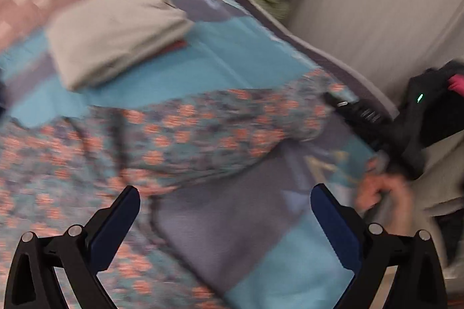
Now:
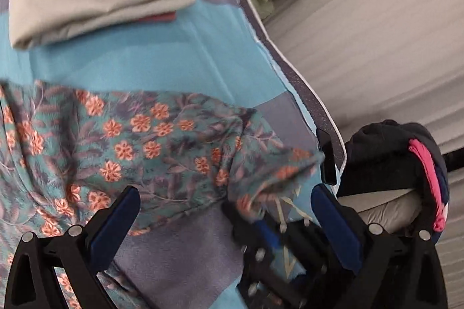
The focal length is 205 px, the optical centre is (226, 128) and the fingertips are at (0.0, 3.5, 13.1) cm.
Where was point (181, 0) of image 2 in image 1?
[180, 28]
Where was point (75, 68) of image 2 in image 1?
[119, 97]
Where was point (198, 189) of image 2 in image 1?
[227, 161]
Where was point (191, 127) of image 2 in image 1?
[214, 116]
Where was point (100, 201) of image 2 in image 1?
[145, 176]
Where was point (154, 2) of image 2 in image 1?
[159, 36]
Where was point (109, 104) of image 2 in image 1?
[146, 113]
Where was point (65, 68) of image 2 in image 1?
[112, 99]
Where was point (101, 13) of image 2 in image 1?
[124, 55]
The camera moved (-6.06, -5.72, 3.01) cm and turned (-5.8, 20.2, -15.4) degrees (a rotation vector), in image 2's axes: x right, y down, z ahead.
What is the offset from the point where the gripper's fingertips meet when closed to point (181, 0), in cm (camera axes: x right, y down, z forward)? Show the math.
In image 1: (180, 28)
Lens distortion: too large to triangulate
Depth ≈ 21.3 cm
Right of the camera ≈ -5.6 cm
Down from the camera ≈ -15.8 cm
Offset = (right, down, depth) − fingertips = (-5.6, -15.8, 21.3) − (0.0, 3.5, 13.1) = (-5.6, -19.3, 8.2) cm
Between the fingers? no
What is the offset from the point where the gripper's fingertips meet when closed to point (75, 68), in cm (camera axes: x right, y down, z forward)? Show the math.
In image 1: (119, 97)
Lens distortion: too large to triangulate
Depth ≈ 15.4 cm
Right of the camera ≈ -14.9 cm
Down from the camera ≈ -5.8 cm
Offset = (right, down, depth) − fingertips = (-14.9, -5.8, 15.4) − (0.0, 3.5, 13.1) = (-14.9, -9.3, 2.3) cm
Between the fingers? no
